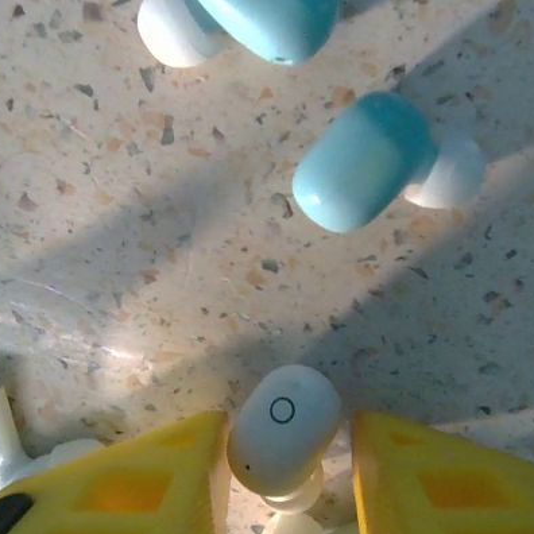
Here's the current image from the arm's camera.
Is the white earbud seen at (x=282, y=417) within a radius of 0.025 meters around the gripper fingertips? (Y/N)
Y
